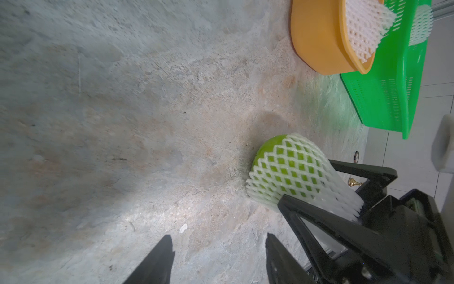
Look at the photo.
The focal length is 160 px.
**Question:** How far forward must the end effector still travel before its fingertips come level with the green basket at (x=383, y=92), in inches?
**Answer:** Something like 10.4 in.

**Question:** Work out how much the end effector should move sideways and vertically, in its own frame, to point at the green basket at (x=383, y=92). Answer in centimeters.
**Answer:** It's 32.2 cm to the right and 4.1 cm up.

